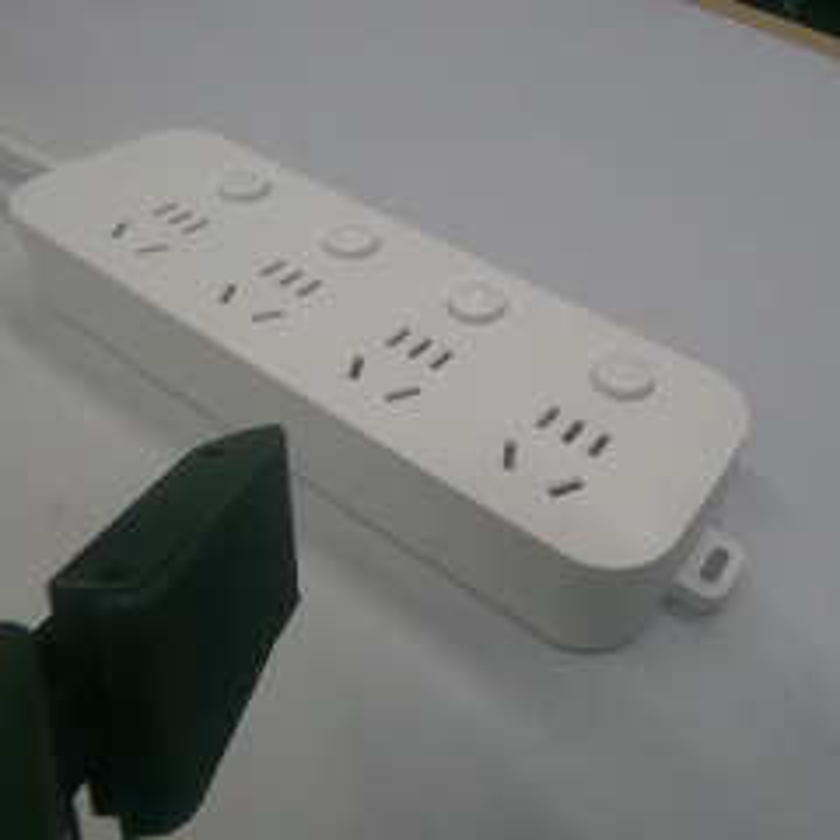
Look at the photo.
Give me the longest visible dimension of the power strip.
21.0 cm.
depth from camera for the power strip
It's about 15.8 cm away.
